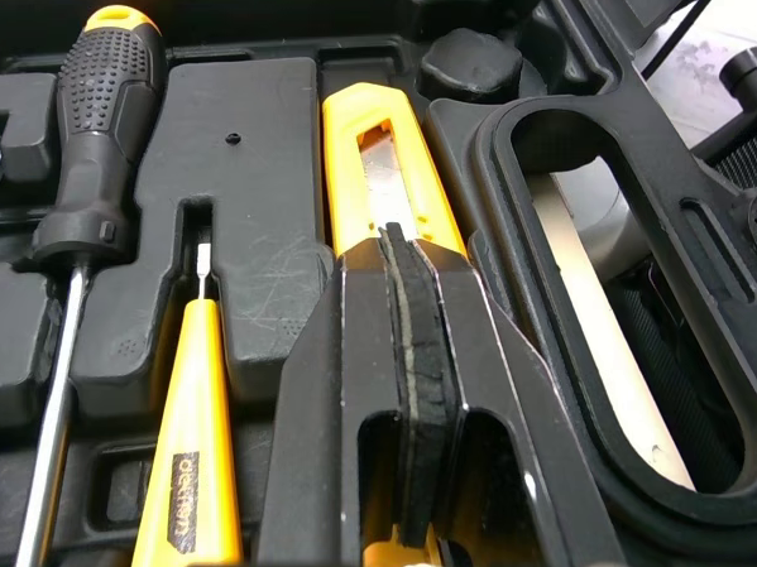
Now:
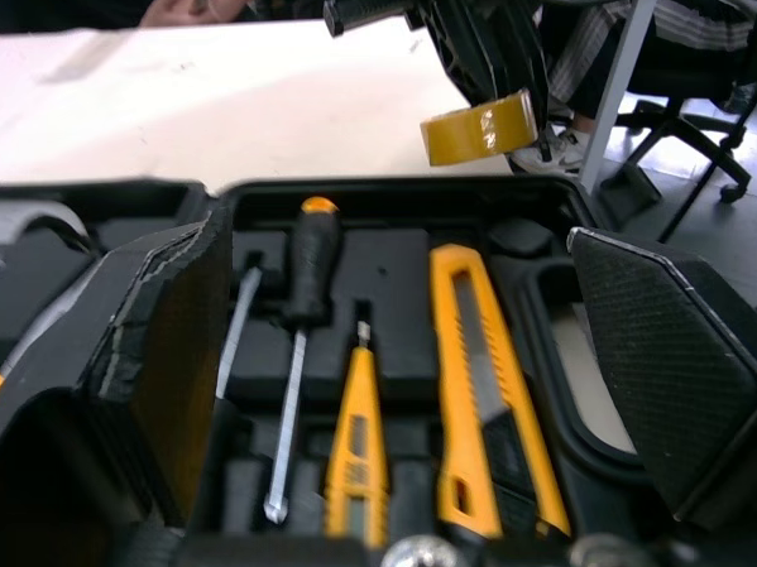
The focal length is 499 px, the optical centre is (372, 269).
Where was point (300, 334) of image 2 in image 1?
moved
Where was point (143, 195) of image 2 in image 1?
out of view
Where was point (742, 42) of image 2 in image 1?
out of view
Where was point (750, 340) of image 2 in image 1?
on the gripper
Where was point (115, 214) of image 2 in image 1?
out of view
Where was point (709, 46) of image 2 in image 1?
out of view
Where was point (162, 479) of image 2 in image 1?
on the gripper
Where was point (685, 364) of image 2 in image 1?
on the gripper
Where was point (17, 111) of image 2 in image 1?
out of view
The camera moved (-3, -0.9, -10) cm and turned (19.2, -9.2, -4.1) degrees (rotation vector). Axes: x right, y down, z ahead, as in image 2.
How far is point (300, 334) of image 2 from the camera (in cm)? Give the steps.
In image 1: it moved, so can't triangulate
Depth ≈ 19.0 cm
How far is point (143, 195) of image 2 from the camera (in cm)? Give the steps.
In image 1: out of view, so can't triangulate
Depth ≈ 25.6 cm
